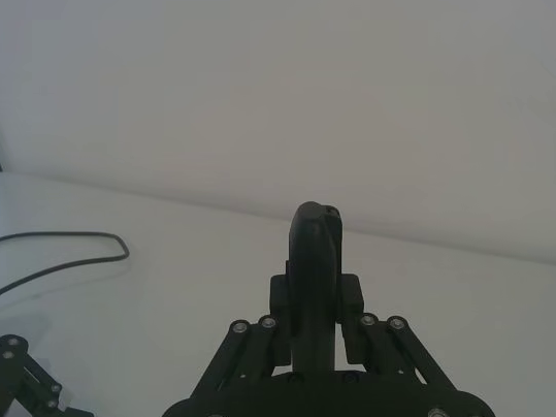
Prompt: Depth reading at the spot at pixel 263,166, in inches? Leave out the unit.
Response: 21.9

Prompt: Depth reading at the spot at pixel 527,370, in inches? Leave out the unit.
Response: 12.7

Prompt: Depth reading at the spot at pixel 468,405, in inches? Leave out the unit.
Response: 4.0

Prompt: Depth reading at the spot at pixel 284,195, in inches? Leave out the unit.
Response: 22.3

